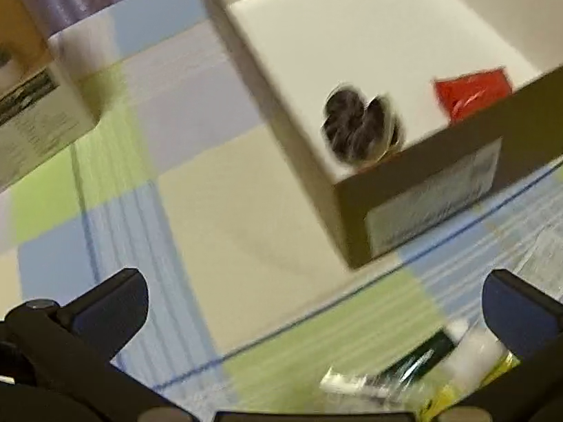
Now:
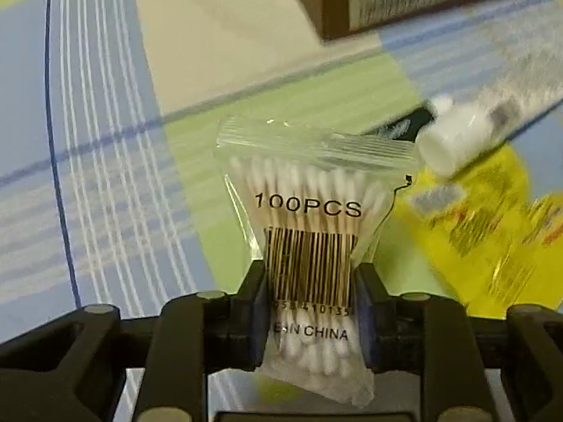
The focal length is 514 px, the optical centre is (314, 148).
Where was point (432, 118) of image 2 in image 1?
[450, 345]
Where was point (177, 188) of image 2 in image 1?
hidden
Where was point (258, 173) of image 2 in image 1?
out of view
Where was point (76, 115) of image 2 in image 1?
[143, 355]
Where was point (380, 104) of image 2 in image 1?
[406, 326]
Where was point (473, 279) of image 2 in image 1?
out of view
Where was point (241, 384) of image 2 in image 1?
out of view
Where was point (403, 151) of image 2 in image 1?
out of view
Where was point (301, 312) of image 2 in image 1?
out of view
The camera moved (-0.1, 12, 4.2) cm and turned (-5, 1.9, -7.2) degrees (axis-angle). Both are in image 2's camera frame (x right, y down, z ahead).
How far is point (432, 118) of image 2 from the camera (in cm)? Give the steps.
Same point in image 1: (450, 345)
Lens distortion: too large to triangulate
Depth ≈ 26.5 cm
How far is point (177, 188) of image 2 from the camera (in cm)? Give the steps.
Same point in image 1: hidden, so can't triangulate
Depth ≈ 26.3 cm
